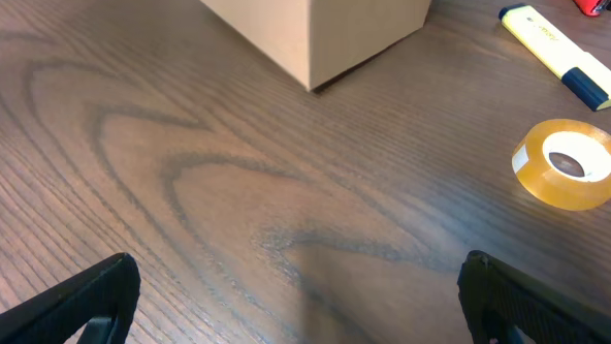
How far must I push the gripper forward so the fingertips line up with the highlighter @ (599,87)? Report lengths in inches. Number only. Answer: 6.2
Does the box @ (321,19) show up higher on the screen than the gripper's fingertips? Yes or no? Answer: yes
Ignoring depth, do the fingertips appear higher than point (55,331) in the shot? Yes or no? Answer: yes
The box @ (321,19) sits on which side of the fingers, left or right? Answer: right
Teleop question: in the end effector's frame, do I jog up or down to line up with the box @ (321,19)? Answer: up
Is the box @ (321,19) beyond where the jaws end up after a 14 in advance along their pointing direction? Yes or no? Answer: no
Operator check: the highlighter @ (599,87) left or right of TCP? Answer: right
